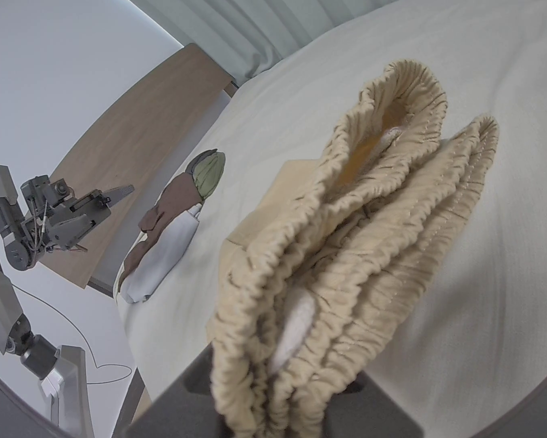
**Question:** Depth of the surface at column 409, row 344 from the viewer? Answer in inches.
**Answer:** 4.6 inches

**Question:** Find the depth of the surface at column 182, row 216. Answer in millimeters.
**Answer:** 481 millimeters

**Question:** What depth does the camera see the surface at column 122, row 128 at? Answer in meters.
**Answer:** 0.820 meters

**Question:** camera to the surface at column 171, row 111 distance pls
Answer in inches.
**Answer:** 38.8 inches

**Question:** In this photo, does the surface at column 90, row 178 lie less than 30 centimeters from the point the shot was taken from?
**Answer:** No

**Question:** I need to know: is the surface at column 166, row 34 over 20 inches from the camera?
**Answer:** Yes

